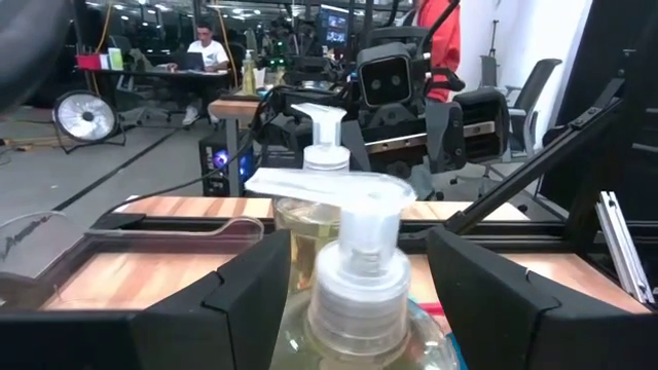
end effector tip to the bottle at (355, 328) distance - 3 centimetres
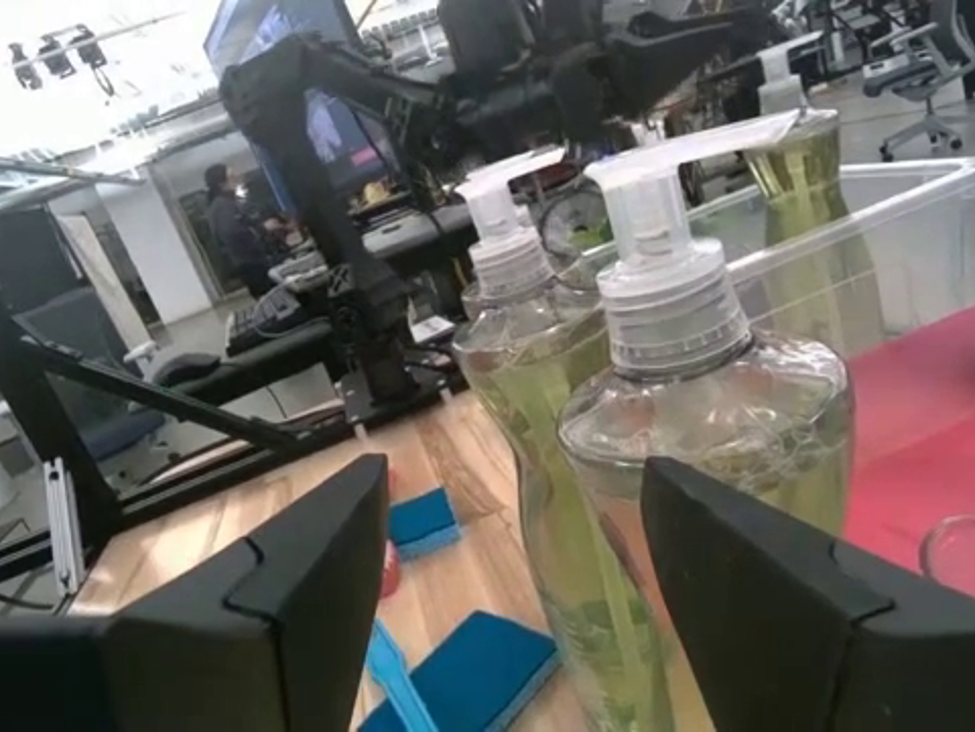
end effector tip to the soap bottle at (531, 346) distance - 13 centimetres
